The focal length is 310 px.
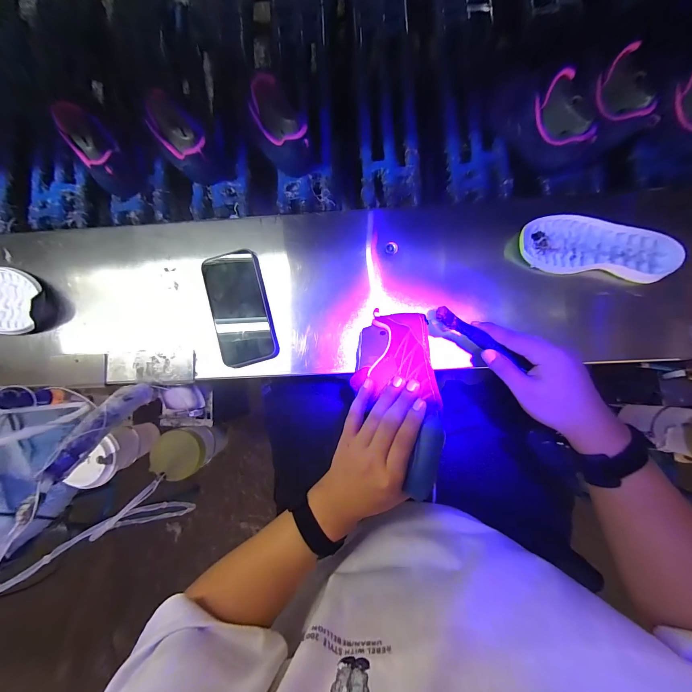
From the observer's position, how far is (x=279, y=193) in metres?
0.51

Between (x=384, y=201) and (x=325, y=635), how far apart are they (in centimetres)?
55.0

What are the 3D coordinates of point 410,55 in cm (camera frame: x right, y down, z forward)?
(10.9, -49.4, 52.5)

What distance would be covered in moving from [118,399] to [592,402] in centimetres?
55.4

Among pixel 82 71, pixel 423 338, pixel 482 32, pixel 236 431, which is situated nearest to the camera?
pixel 423 338

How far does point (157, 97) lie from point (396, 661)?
0.69 metres

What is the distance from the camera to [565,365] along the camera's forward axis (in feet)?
1.05

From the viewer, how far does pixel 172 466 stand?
48.5 cm

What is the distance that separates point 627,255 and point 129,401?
702mm

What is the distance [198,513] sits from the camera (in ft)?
3.98

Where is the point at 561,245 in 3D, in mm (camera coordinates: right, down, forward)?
(299, -140, 430)

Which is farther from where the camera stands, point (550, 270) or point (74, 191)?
point (74, 191)

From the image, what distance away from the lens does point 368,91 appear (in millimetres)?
519

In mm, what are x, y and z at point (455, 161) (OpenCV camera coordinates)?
(178, -300, 503)

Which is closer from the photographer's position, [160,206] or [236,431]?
[160,206]

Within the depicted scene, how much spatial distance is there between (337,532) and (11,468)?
2.085ft

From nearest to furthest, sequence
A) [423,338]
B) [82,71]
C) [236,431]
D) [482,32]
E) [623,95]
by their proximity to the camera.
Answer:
[423,338]
[623,95]
[482,32]
[82,71]
[236,431]

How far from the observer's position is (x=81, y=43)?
0.58 m

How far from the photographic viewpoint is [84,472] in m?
0.45

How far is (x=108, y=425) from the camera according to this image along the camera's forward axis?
1.222 ft

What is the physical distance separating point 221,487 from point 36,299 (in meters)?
0.93

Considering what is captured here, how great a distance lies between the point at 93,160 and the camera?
0.45m

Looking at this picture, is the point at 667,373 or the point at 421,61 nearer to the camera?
the point at 667,373
